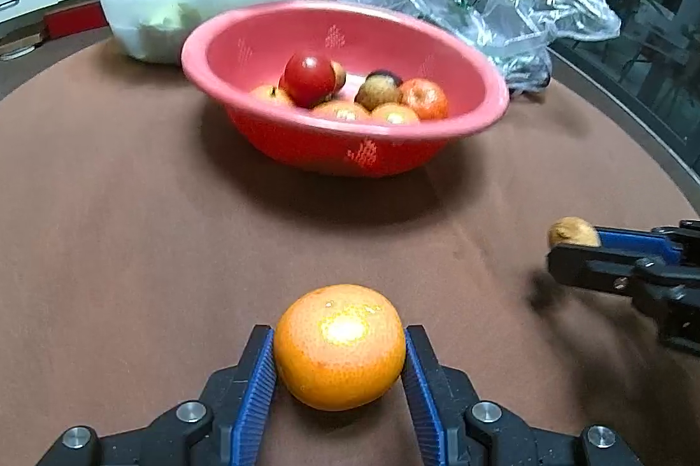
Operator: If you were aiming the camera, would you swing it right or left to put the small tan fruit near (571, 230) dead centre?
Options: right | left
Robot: right
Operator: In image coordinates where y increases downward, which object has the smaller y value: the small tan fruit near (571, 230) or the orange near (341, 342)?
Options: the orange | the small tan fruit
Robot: the small tan fruit
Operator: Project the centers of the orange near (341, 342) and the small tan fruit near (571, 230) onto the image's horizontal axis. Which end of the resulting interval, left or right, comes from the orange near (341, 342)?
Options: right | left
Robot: left
